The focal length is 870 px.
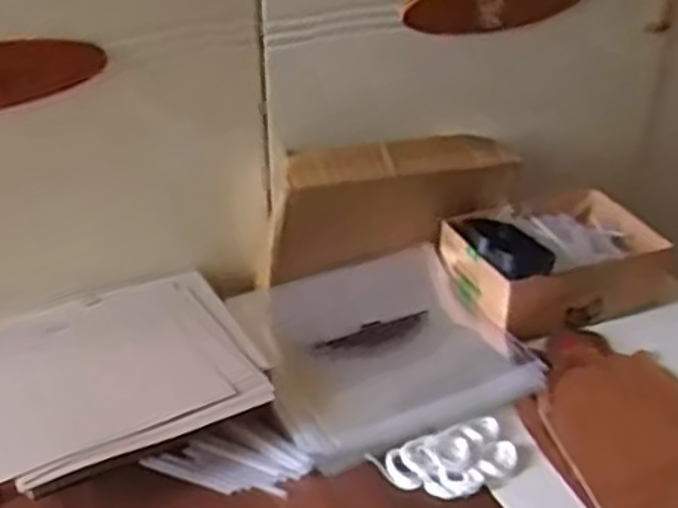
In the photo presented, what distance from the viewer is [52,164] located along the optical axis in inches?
36.71

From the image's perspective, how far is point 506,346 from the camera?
78.7 cm

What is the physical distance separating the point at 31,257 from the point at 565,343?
562mm

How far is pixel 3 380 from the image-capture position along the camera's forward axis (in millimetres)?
650

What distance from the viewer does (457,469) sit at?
0.648 meters

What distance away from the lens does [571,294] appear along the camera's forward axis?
0.773m

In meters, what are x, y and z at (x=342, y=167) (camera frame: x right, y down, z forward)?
(0.003, -0.076, 0.776)

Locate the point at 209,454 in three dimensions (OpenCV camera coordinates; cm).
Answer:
(-10.0, 15.6, 66.3)

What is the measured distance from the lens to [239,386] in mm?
664

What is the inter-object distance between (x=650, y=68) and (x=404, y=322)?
1.393 ft

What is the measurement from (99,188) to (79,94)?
0.330 feet

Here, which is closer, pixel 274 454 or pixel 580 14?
pixel 274 454

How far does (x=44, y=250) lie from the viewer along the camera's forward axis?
938 millimetres

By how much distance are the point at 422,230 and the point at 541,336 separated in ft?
0.495

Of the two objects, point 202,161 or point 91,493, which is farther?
point 202,161

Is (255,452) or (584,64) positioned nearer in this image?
(255,452)

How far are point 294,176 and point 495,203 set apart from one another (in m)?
0.206

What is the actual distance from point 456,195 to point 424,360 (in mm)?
167

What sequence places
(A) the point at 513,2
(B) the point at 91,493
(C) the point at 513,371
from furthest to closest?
(A) the point at 513,2, (C) the point at 513,371, (B) the point at 91,493

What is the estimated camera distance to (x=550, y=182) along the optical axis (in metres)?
1.196

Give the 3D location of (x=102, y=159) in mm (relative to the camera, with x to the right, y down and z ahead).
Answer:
(-257, -102, 954)

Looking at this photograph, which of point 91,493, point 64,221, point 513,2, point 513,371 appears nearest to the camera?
point 91,493

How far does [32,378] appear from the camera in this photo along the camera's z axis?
2.139 feet
